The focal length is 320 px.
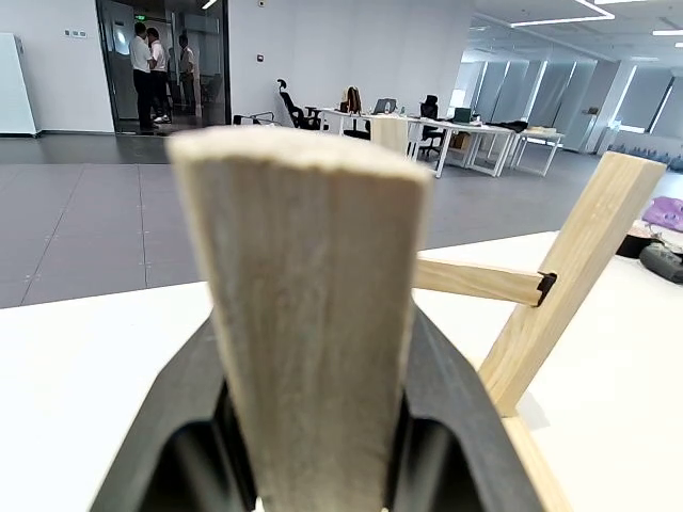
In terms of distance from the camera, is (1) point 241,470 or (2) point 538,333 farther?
(2) point 538,333

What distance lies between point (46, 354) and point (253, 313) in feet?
1.211

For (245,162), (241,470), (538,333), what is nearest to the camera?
(245,162)

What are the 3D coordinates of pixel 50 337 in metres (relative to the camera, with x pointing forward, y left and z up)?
(0.321, 0.285, -0.069)

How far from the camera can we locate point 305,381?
0.054m

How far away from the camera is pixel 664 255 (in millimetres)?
646

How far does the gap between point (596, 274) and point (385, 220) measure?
0.239 m

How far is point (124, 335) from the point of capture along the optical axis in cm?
33.6

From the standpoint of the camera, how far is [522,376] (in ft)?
0.851

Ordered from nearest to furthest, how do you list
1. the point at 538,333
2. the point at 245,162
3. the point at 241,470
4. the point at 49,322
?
the point at 245,162, the point at 241,470, the point at 538,333, the point at 49,322

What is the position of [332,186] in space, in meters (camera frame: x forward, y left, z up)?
(0.043, 0.001, 0.011)

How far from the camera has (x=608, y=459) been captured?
270mm

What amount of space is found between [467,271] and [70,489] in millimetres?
296

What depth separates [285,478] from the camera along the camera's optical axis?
63 millimetres

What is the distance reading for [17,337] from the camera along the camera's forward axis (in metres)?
0.314

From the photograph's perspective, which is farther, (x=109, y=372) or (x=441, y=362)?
(x=109, y=372)

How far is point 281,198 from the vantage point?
0.142ft

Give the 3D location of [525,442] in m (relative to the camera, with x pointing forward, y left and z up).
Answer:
(0.266, -0.155, -0.143)

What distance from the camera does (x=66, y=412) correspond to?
0.253 metres

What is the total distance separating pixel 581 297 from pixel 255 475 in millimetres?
246

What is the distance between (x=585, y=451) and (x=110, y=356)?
43.5cm

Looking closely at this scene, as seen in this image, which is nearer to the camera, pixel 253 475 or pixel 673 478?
pixel 253 475
